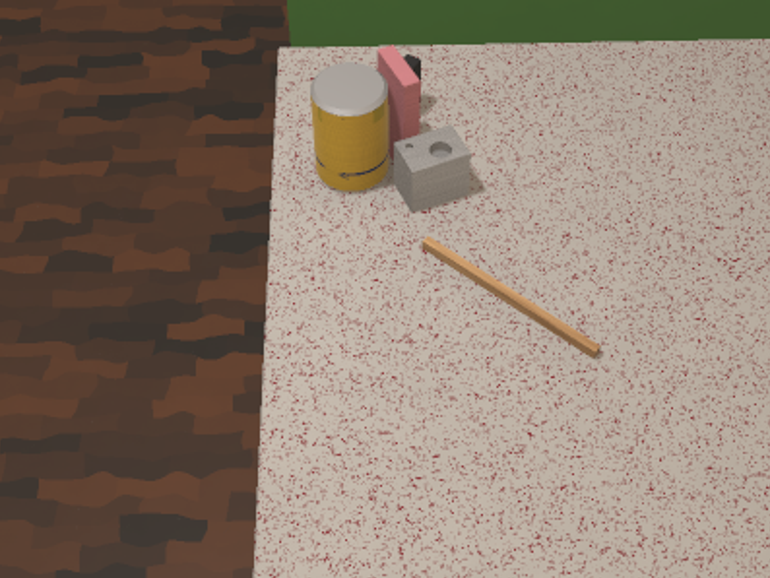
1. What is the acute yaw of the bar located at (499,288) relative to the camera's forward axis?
49 deg.
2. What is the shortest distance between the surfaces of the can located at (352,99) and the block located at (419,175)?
1.0 centimetres.
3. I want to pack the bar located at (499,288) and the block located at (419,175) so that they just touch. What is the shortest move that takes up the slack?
4.2 centimetres.
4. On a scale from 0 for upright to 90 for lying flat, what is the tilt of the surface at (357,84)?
90 deg.
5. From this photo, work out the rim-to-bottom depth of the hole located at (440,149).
1.1 centimetres.
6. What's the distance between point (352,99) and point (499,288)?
22.3 centimetres.
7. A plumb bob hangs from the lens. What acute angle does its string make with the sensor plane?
51 deg.
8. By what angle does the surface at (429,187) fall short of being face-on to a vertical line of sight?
90 deg.
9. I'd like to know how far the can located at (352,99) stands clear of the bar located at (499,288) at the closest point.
8.9 centimetres.
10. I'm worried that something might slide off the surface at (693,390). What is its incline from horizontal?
0 deg.
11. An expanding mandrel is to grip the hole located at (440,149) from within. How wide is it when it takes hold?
2.2 centimetres.
